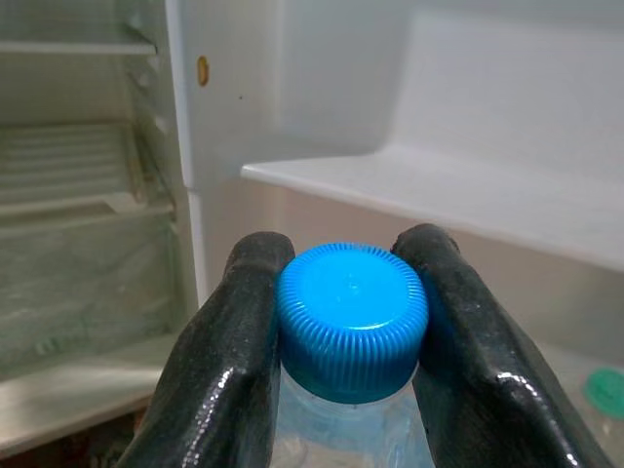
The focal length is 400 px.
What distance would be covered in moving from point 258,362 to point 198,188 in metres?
0.184

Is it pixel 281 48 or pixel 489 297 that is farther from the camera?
pixel 281 48

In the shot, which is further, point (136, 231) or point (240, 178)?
point (136, 231)

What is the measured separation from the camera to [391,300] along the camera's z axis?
0.239 ft

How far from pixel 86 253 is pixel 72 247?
17 millimetres

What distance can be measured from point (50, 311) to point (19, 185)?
15.1 cm

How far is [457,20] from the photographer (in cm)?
20.6

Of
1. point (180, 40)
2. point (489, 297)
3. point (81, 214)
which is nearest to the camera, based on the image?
point (489, 297)

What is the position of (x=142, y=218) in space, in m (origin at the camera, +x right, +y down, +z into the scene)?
(-0.193, -0.012, 0.454)

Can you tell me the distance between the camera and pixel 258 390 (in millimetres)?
59

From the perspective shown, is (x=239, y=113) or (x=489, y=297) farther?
(x=239, y=113)

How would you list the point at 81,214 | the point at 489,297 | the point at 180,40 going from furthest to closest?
the point at 81,214
the point at 180,40
the point at 489,297

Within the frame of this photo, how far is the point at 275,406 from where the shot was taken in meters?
0.071

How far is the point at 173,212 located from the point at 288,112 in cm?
23.7

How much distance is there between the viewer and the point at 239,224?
0.843 ft

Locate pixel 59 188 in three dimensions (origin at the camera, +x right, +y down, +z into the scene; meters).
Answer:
(-0.275, -0.045, 0.434)

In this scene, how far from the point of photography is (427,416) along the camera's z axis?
2.88 inches

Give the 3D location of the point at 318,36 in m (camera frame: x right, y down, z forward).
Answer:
(0.004, -0.113, 0.230)

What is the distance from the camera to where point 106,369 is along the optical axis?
522mm

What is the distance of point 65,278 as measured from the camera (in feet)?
1.496

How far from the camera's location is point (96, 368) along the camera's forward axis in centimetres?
52.1

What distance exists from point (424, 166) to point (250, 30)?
5.03 inches
